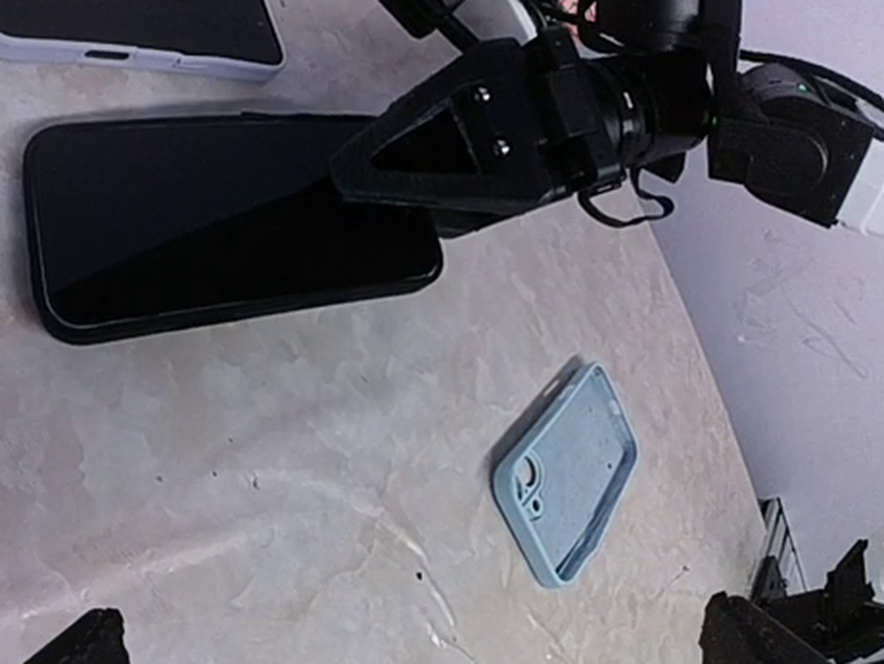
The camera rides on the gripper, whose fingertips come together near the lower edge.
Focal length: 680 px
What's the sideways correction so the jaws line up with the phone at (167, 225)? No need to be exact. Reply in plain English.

Looks like 8 cm to the left.

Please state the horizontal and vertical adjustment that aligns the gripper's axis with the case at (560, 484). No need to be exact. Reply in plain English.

It's 8 cm to the right and 16 cm down in the gripper's frame.

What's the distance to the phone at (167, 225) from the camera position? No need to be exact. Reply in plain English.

I'd estimate 22 cm.

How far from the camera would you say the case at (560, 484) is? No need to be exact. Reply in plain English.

That's 36 cm.

